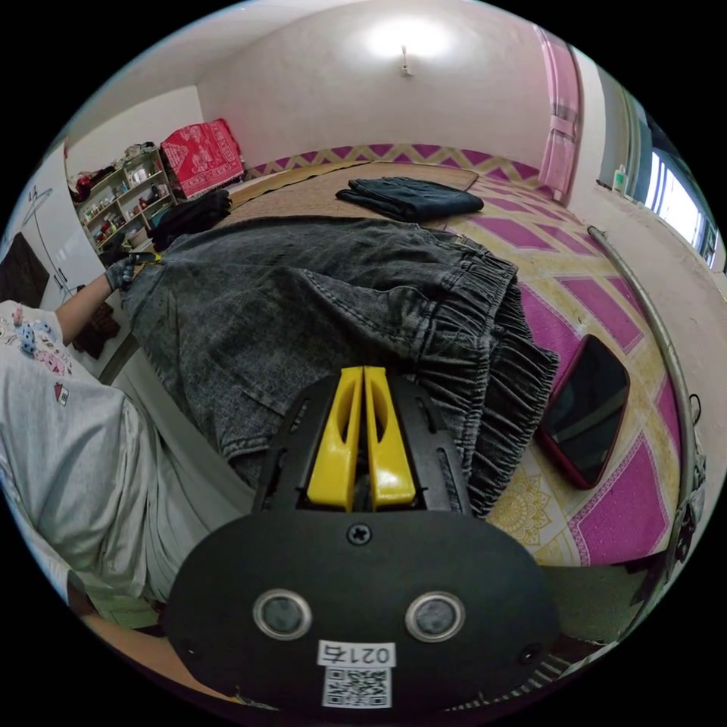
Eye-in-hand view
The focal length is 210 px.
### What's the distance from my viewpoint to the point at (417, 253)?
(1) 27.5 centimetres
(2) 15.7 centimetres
1

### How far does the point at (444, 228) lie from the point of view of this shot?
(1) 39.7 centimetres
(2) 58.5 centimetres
1

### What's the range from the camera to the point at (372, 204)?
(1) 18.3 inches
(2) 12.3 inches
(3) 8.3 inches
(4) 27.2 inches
1

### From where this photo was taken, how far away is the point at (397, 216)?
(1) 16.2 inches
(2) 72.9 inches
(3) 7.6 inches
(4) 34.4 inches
1

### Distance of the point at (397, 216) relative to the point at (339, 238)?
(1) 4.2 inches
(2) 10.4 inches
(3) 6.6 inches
3

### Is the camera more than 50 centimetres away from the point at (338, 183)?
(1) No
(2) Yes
2

